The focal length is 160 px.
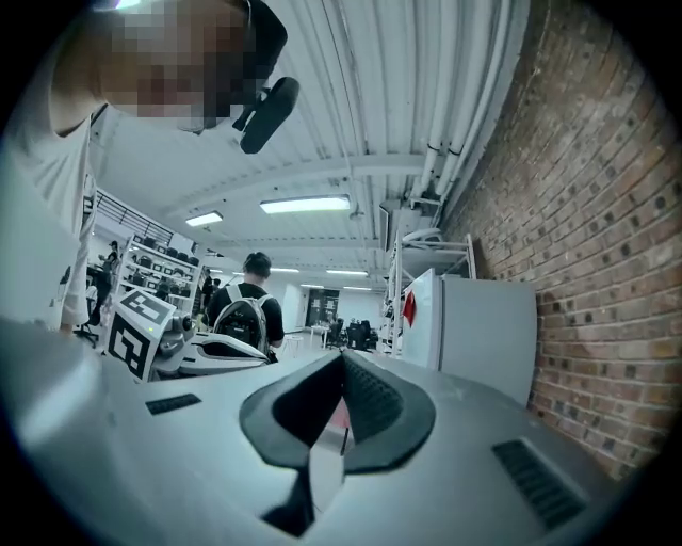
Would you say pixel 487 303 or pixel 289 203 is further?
pixel 289 203

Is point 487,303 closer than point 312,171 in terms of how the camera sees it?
Yes

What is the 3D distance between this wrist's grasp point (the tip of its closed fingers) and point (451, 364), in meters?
0.592

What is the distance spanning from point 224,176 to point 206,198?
544 mm

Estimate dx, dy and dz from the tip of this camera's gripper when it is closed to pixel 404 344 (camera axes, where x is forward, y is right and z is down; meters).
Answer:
(0.757, 0.376, 0.377)

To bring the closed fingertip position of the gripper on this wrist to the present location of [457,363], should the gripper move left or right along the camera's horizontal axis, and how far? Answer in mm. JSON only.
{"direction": "right", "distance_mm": 419}

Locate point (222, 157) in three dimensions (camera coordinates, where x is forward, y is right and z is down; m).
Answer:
(1.473, -1.503, -1.445)

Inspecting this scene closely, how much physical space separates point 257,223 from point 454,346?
3555 mm

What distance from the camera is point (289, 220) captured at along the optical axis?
9.308ft

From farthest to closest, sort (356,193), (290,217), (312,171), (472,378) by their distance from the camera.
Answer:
(290,217), (356,193), (312,171), (472,378)

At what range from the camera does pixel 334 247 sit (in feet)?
10.988

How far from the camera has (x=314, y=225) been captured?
294.5 cm

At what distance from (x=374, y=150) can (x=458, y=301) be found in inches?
64.16

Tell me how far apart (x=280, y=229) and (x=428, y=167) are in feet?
9.595

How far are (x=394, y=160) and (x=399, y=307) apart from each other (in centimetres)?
138.4

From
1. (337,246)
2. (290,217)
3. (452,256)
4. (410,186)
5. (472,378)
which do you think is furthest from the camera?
(337,246)

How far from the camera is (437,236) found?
1.165 m

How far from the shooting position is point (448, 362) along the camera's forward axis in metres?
0.460

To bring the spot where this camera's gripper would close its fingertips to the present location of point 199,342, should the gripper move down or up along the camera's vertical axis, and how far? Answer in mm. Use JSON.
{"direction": "down", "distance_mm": 35}

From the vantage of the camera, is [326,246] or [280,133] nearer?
[280,133]

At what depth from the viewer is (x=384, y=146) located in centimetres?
133.5

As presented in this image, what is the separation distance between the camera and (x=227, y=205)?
243.1 cm

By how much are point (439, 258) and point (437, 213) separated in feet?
2.242

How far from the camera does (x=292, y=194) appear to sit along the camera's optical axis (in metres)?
2.166

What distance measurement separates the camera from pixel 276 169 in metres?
1.684

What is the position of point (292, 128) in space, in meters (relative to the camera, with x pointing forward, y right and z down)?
(1.211, -0.480, -1.398)

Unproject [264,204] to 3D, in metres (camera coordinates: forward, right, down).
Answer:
(1.845, -0.986, -0.871)
